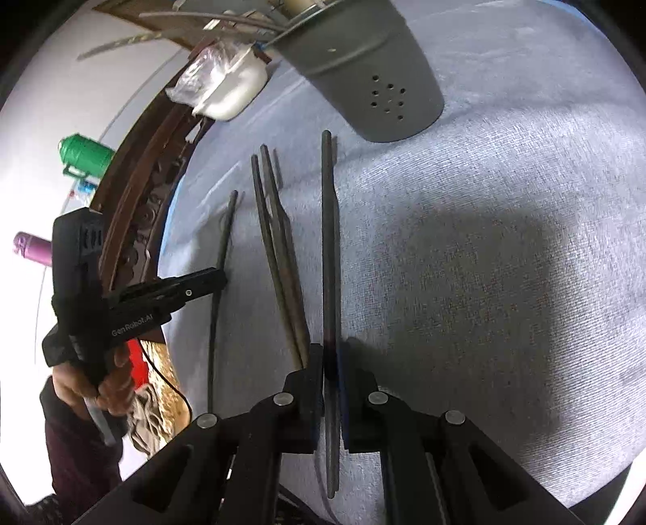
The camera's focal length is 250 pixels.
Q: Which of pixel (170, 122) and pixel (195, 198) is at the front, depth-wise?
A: pixel (195, 198)
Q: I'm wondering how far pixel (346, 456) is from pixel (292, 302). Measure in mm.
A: 100
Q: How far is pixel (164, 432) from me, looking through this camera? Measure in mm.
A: 777
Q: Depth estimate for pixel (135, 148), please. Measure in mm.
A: 409
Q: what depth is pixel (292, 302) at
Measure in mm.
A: 159
